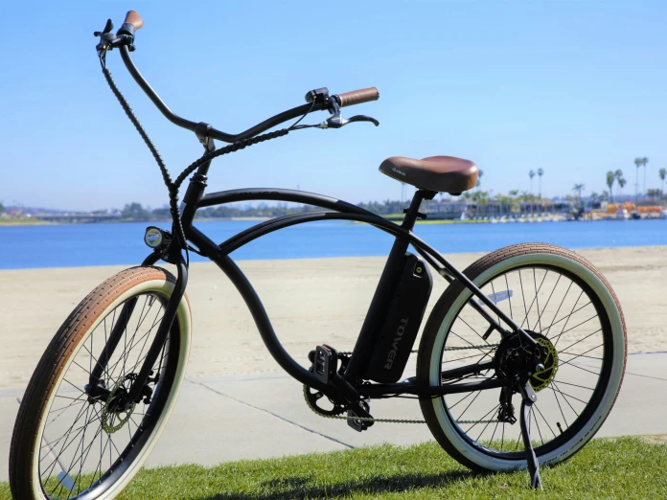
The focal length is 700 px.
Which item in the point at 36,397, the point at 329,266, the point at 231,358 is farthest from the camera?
the point at 329,266

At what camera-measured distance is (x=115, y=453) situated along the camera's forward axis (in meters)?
3.68

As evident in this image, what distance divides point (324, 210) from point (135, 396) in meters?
0.99

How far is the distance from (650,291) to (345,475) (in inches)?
420

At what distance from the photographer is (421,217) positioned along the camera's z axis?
2.94 metres

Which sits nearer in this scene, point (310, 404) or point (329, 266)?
point (310, 404)

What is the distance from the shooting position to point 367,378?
2.88 m

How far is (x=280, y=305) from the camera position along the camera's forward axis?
11.2m

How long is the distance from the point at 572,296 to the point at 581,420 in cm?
848

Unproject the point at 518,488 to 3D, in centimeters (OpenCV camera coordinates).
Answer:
(76, 98, 287)

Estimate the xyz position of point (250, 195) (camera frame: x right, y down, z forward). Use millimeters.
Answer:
(-312, -204, 2637)

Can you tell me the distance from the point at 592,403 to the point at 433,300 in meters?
7.94

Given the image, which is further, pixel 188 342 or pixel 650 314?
pixel 650 314

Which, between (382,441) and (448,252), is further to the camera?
(448,252)

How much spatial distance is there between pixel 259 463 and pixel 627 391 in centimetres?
260

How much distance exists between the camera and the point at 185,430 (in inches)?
153

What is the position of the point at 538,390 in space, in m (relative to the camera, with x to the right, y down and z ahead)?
(0.93, 0.64, 3.17)

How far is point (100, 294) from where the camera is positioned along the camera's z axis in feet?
7.48

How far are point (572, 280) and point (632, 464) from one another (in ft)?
2.85

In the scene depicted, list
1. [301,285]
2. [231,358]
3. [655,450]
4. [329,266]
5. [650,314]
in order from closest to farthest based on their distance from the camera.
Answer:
1. [655,450]
2. [231,358]
3. [650,314]
4. [301,285]
5. [329,266]

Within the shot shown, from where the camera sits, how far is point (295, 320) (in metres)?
9.37

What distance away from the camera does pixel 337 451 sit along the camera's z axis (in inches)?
137

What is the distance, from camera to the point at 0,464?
336cm
